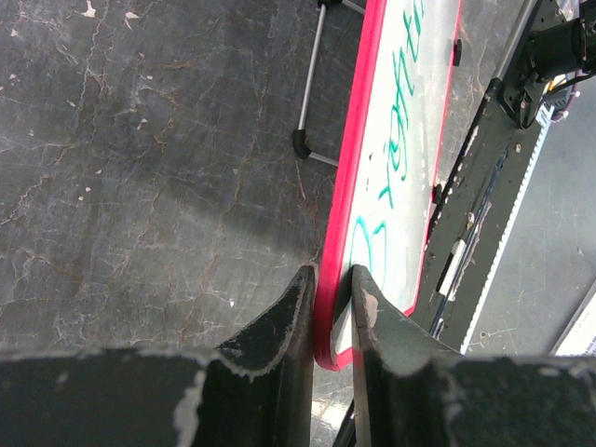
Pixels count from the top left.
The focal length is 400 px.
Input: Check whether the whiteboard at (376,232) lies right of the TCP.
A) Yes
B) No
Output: A
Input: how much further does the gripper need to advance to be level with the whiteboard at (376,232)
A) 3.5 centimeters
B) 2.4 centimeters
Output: B
